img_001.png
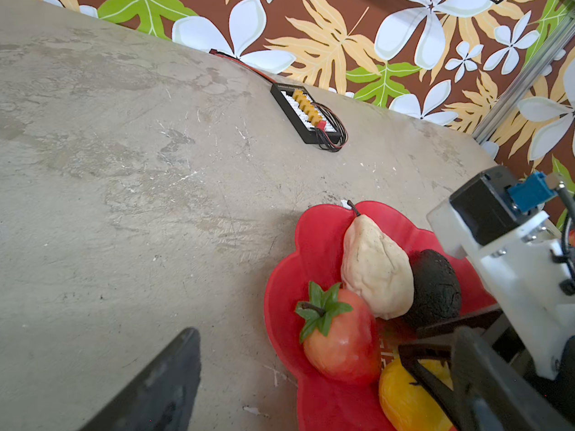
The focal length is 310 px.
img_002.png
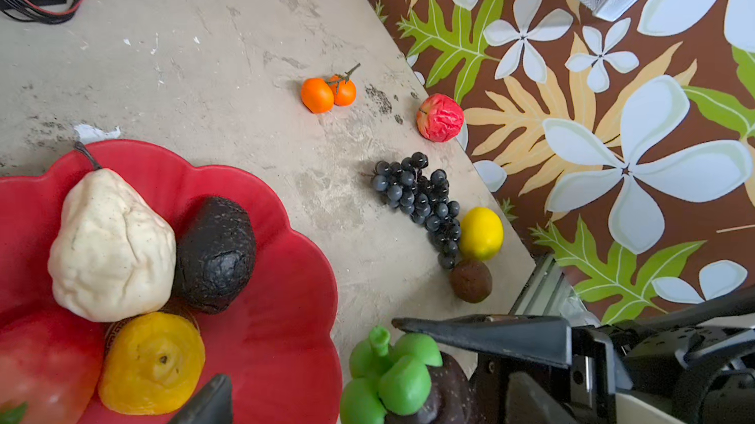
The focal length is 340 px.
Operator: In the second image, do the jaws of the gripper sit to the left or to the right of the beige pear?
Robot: Right
